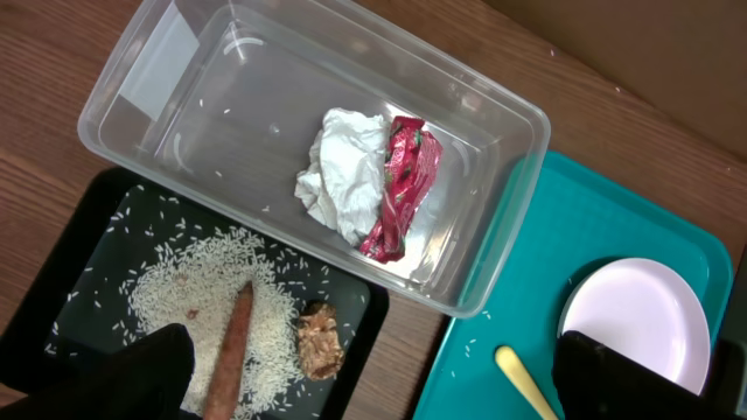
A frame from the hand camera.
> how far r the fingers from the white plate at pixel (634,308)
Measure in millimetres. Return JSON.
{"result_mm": 445}
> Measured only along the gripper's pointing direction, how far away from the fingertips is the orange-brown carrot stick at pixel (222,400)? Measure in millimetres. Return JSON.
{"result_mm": 150}
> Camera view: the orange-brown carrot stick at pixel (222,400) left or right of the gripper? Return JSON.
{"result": "left"}
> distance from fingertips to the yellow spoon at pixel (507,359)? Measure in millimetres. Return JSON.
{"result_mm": 348}
